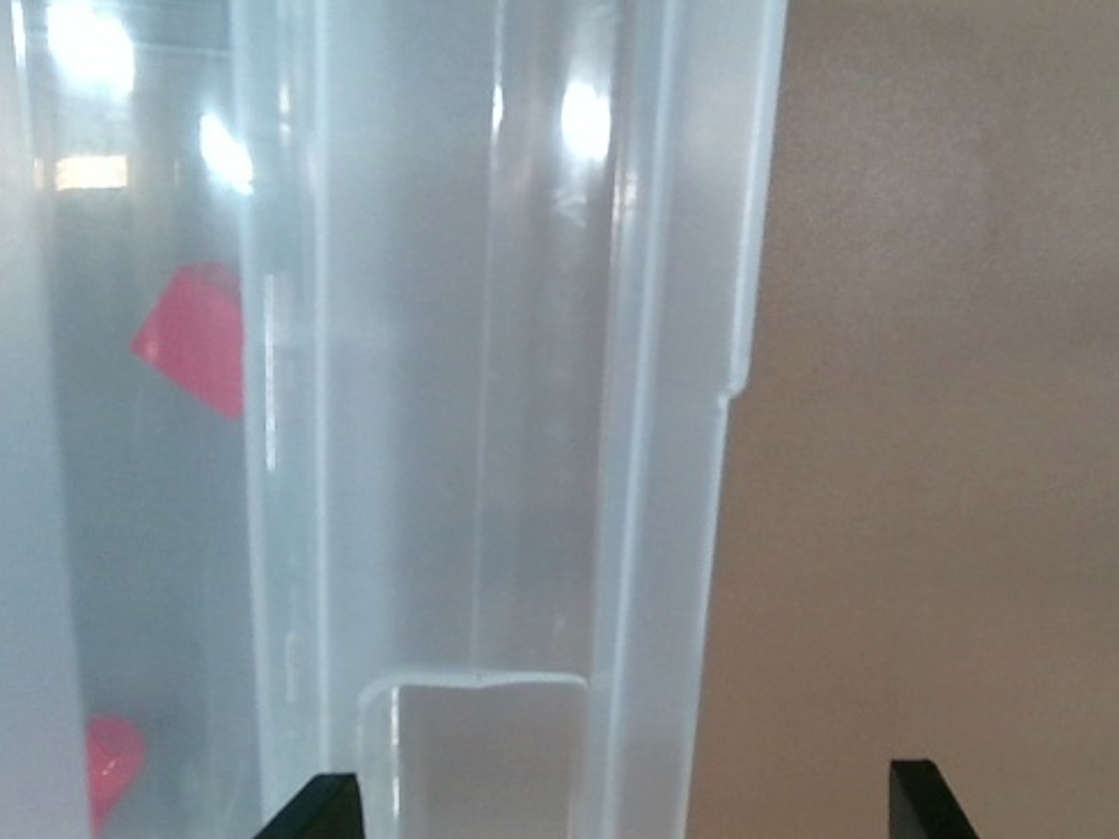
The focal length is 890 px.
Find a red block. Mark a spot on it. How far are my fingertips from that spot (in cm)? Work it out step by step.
Where the fingertips would meet: at (628, 778), depth ≈ 16.4 cm
Red block: at (189, 338), depth ≈ 28.5 cm
Ahead = object depth - fingertip depth = 28.5 - 16.4 = 12.1 cm
Right of the fingertips ≈ -15.0 cm
Down from the fingertips ≈ -9.8 cm
Straight-line distance = √(ahead² + right² + down²) = √(12.1² + (-15.0)² + (-9.8)²) = 21.6 cm
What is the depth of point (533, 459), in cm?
30.8
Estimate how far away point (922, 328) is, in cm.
31.5
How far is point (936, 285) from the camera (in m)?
0.312
